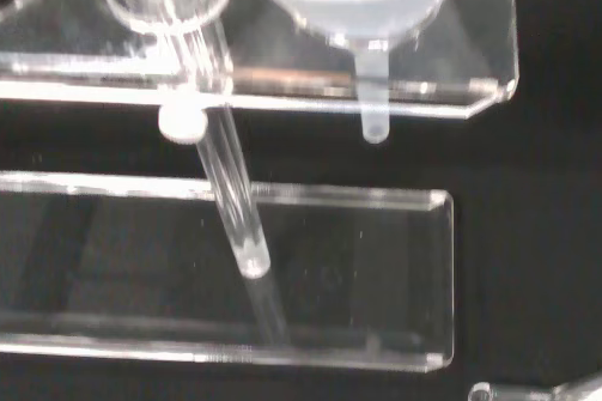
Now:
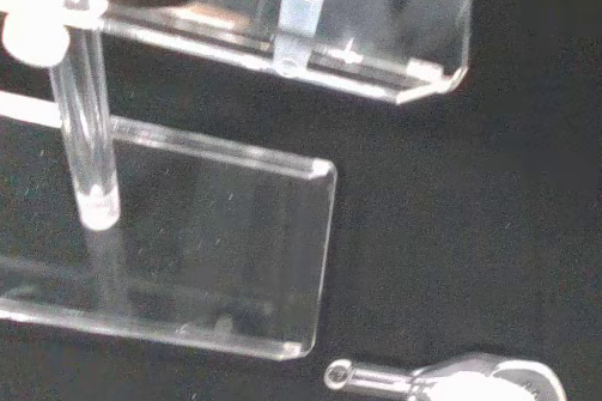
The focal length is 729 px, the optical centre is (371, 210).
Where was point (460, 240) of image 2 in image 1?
[588, 261]
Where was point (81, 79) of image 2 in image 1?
[223, 154]
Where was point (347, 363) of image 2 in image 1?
[487, 386]
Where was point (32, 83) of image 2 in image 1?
[189, 167]
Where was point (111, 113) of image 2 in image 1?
[252, 179]
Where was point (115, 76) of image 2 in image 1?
[255, 150]
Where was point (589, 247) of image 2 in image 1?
out of view
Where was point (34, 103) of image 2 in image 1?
[192, 183]
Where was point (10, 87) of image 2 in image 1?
[172, 173]
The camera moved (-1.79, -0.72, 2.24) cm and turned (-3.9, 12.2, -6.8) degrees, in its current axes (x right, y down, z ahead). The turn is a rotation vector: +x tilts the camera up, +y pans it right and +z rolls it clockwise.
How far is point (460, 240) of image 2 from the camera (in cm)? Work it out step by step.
Same point in image 1: (588, 261)
Lens distortion: small
Corrected for the turn = (588, 261) rotated by (3.9, -12.2, 6.8) degrees = (422, 226)
Shift in x = 422 - 460 = -38 px
Pixels from centre = 422 - 371 = 51 px
Depth = (focal length × move right - pixels from centre × move ahead) / shift = (729 × (-1.79) - 51 × 2.24) / (-38) = (-1304.91 - 114.24) / (-38) = -1419.15 / (-38) = 37.3 cm
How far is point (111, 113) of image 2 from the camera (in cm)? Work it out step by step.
Same point in image 1: (252, 179)
Lens distortion: small
Corrected for the turn = (252, 179) rotated by (3.9, -12.2, 6.8) degrees = (91, 101)
Shift in x = 91 - 111 = -20 px
Pixels from centre = 91 - 371 = -280 px
Depth = (focal length × move right - pixels from centre × move ahead) / shift = (729 × (-1.79) - (-280) × 2.24) / (-20) = (-1304.91 - (-627.2)) / (-20) = -677.71 / (-20) = 33.9 cm
